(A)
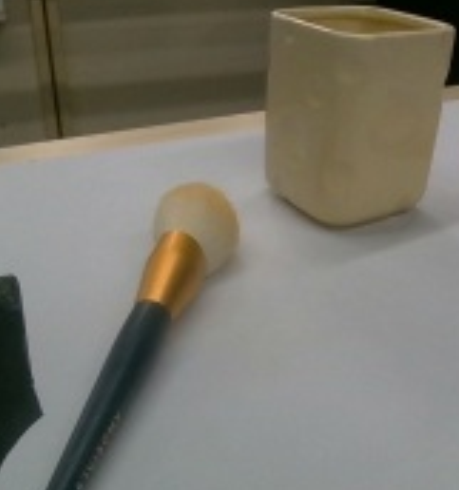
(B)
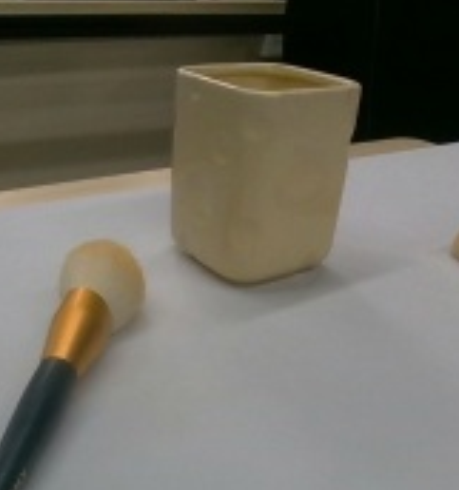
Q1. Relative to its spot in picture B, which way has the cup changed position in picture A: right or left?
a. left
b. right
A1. b.

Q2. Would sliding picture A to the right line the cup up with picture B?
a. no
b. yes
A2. a.

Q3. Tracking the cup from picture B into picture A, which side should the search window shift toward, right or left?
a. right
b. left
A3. a.

